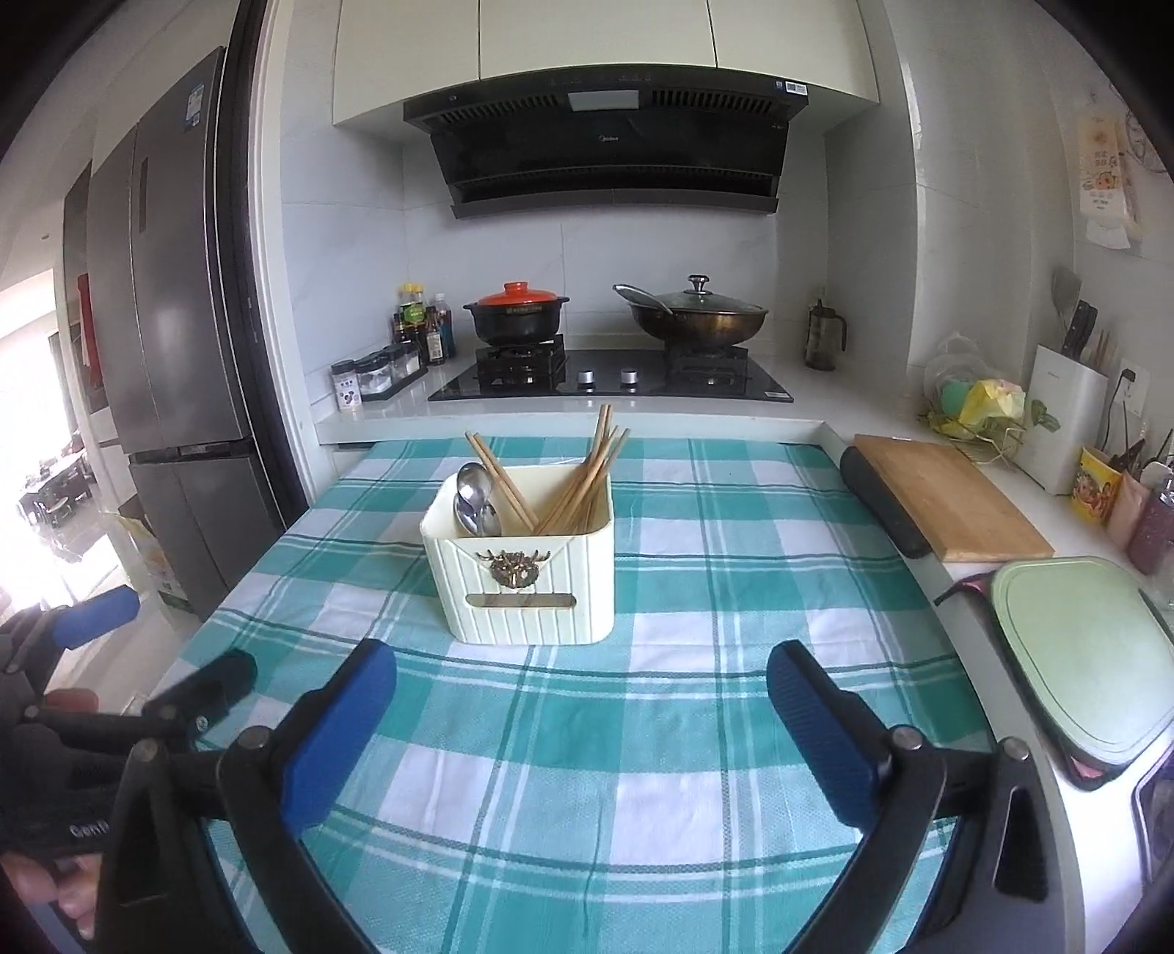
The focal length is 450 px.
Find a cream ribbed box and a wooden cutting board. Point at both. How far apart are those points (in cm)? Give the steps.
Cream ribbed box: pixel (569, 604), depth ≈ 38.5 cm
Wooden cutting board: pixel (963, 514), depth ≈ 41.1 cm
Difference in the image plane ≈ 49.5 cm
Depth difference = 41.1 - 38.5 = 2.6 cm
Straight-line distance = √(difference in the image plane² + depth difference²) = √(49.5² + 2.6²) = 49.6 cm
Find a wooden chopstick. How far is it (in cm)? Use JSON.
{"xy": [495, 468], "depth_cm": 45.4}
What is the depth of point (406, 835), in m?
0.24
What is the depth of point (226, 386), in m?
0.77
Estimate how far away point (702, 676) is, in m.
0.37
